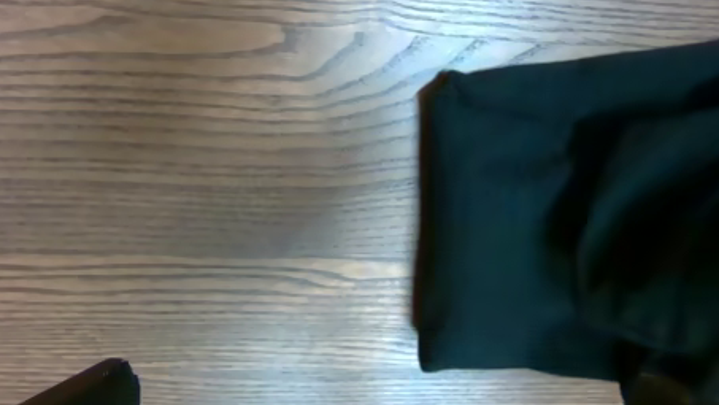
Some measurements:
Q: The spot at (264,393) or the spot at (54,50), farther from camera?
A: the spot at (264,393)
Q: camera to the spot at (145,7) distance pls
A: Approximately 0.25 m.
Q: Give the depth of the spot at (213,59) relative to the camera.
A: It's 0.26 m away.
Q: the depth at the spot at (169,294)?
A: 0.29 m.
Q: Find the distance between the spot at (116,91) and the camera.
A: Roughly 0.26 m from the viewpoint.
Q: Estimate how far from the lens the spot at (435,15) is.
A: The spot at (435,15) sits about 0.26 m away.
